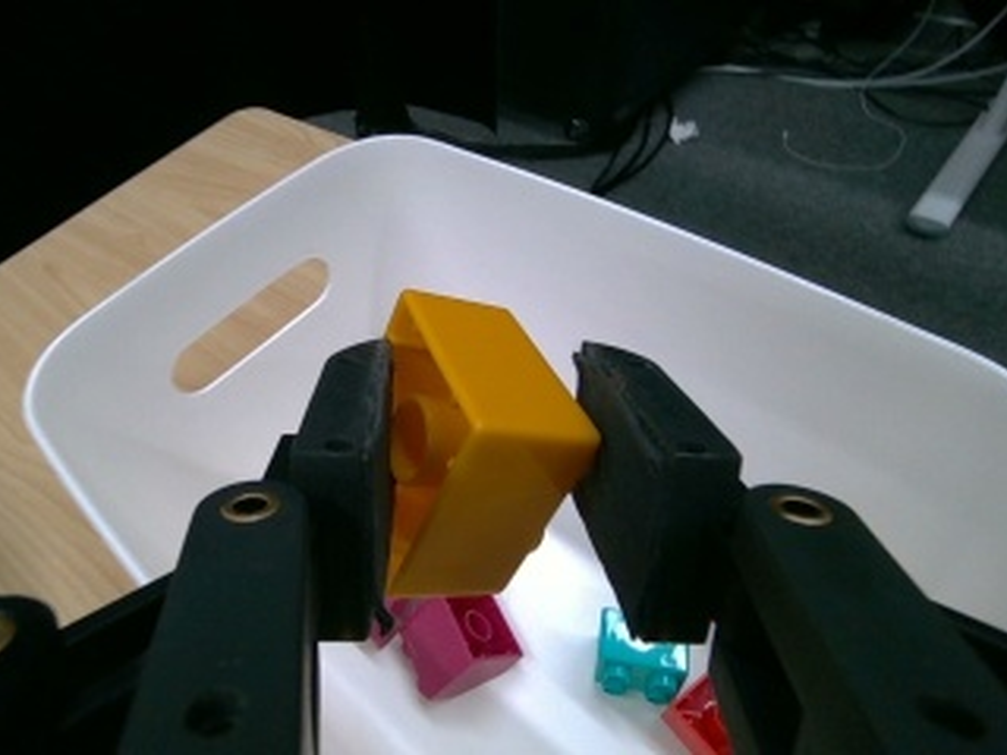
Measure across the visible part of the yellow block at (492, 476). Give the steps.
Real size ≈ 5.0 cm
Endpoints: (492, 306), (492, 592)
Size in the image = 592 − 306 = 286 px
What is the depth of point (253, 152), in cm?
56.8
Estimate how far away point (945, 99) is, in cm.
156.2
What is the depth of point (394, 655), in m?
0.288
